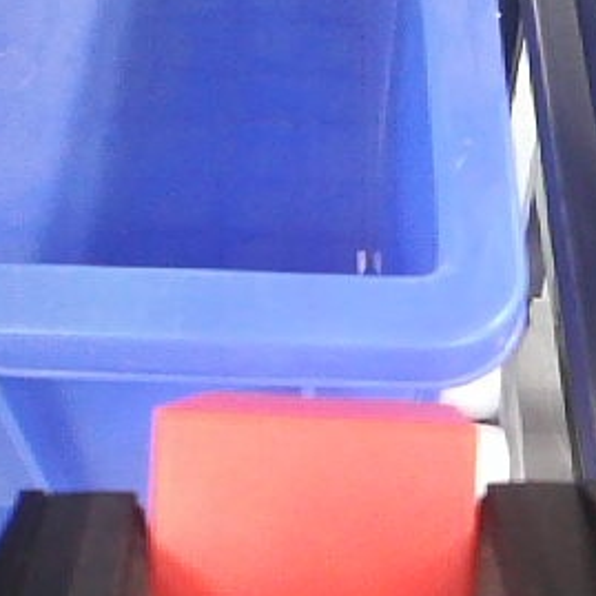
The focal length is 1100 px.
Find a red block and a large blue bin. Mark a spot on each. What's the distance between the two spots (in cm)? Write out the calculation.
Red block: pixel (311, 521), depth ≈ 10.6 cm
Large blue bin: pixel (45, 103), depth ≈ 47.3 cm
Difference across the image ≈ 14.6 cm
Depth difference = 47.3 − 10.6 = 36.7 cm
Total distance = √(difference across the image² + depth difference²) = √(14.6² + 36.7²) = 39.5 cm
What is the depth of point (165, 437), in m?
0.107
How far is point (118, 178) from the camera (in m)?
0.448
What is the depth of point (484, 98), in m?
0.236
